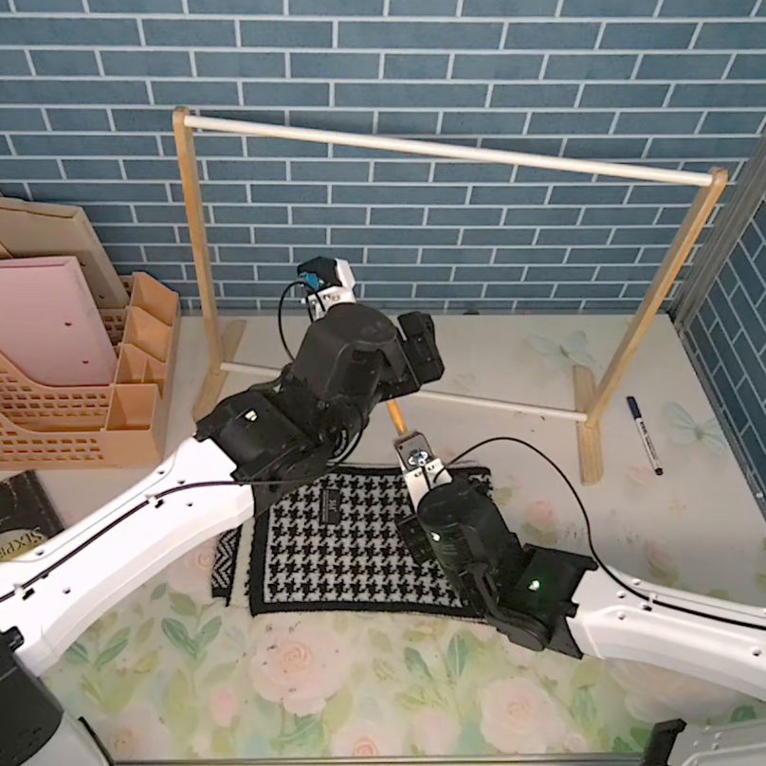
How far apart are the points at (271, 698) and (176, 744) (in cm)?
11.8
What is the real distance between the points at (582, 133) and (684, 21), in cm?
17.7
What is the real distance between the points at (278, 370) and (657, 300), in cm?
57.0
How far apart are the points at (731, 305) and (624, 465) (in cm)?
34.5
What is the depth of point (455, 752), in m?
0.80
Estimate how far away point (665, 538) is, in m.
0.98
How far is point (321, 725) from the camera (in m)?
0.81
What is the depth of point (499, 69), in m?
0.93
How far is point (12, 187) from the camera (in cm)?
106.4
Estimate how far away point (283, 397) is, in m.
0.55
